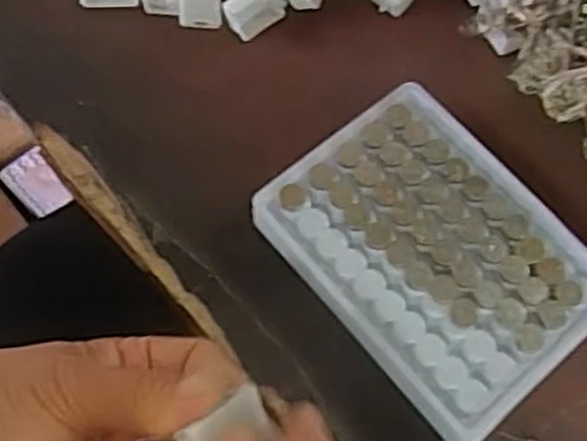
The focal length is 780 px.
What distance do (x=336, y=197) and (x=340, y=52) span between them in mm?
89

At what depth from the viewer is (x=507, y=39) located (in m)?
0.376

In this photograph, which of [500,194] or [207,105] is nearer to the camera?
[500,194]

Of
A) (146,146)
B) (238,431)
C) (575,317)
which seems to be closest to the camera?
(238,431)

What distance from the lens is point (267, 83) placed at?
0.373 m

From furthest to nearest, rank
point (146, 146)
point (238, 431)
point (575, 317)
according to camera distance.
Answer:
point (146, 146) > point (575, 317) > point (238, 431)

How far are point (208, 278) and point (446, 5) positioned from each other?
189 millimetres

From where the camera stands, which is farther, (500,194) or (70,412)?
(500,194)

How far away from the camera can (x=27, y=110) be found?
36.5cm

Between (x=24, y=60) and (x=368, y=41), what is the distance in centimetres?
16.6

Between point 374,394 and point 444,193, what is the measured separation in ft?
0.290

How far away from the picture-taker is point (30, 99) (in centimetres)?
36.6

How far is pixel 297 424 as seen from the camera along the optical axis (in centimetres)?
23.7

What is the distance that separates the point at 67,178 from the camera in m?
0.353

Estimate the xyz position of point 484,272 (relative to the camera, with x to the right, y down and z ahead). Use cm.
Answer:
(7.8, 2.1, 31.5)

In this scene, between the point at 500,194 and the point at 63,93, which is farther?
the point at 63,93

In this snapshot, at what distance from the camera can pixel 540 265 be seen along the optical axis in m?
0.314

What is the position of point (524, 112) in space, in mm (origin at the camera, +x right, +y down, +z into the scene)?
(112, -52, 370)

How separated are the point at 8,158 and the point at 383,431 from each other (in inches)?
29.34

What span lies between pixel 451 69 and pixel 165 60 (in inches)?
5.52

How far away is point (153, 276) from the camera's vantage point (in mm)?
336

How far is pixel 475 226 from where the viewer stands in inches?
12.66

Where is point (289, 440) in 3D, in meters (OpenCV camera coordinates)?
(-0.001, 0.065, 0.234)
